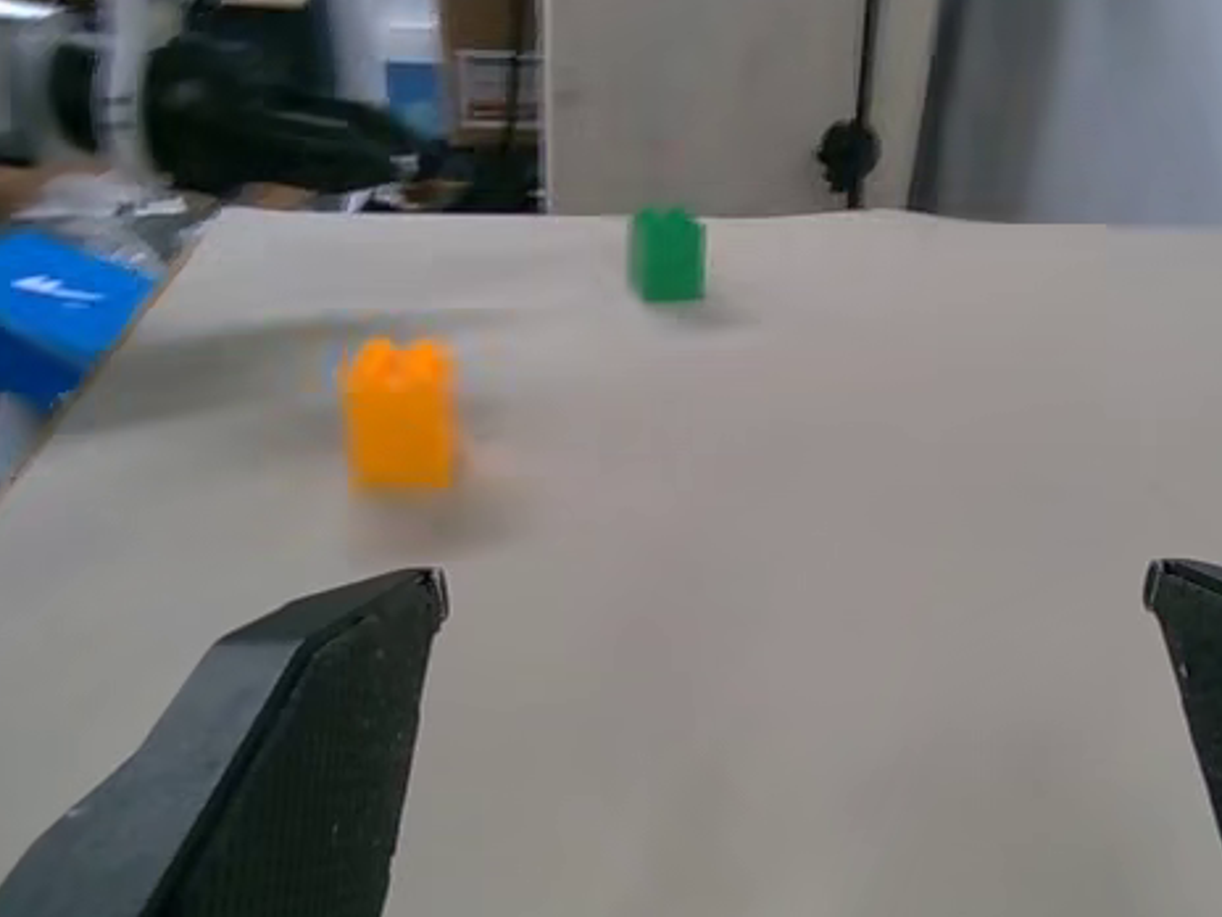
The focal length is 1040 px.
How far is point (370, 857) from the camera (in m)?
0.082
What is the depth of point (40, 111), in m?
0.388
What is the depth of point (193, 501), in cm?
33.4
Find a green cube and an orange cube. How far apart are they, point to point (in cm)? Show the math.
Green cube: pixel (667, 241), depth ≈ 52.1 cm
Orange cube: pixel (396, 388), depth ≈ 32.6 cm
Difference across the image ≈ 12.0 cm
Depth difference = 52.1 - 32.6 = 19.5 cm
Distance = sqrt(difference across the image^2 + depth difference^2) = sqrt(12.0^2 + 19.5^2) = 22.9 cm
